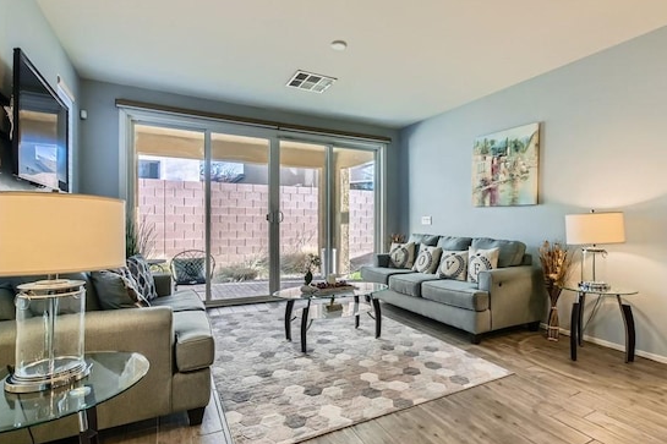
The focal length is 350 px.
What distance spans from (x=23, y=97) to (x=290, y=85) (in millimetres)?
2437

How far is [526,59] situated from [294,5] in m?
2.25

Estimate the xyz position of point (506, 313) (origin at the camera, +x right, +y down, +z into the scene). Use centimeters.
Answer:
(164, 87, 324)

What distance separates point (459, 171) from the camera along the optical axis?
4691mm

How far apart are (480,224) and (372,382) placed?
2755 millimetres

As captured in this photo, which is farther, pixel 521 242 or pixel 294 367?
pixel 521 242

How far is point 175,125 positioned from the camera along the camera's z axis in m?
4.53

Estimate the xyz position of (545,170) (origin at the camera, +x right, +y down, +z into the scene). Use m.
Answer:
(2.25, -0.54, 3.59)

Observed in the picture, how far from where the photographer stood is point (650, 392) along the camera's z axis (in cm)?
221

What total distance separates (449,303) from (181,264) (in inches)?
130

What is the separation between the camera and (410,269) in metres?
4.58

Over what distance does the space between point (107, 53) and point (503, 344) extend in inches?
179

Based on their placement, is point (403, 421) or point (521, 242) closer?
point (403, 421)

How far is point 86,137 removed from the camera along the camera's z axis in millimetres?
4051

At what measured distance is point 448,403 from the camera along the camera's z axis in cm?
214

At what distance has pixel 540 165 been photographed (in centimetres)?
364

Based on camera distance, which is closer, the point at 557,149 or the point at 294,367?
the point at 294,367

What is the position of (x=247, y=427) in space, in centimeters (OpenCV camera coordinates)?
(-45, 111, 194)

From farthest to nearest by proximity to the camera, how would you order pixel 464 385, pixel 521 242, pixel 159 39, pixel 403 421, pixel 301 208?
pixel 301 208
pixel 521 242
pixel 159 39
pixel 464 385
pixel 403 421

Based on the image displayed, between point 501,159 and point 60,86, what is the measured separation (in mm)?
4479

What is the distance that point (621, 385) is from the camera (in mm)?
2299

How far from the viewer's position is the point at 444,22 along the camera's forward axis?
266 centimetres

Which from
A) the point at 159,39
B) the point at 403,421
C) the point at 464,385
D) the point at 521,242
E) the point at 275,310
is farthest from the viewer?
the point at 275,310
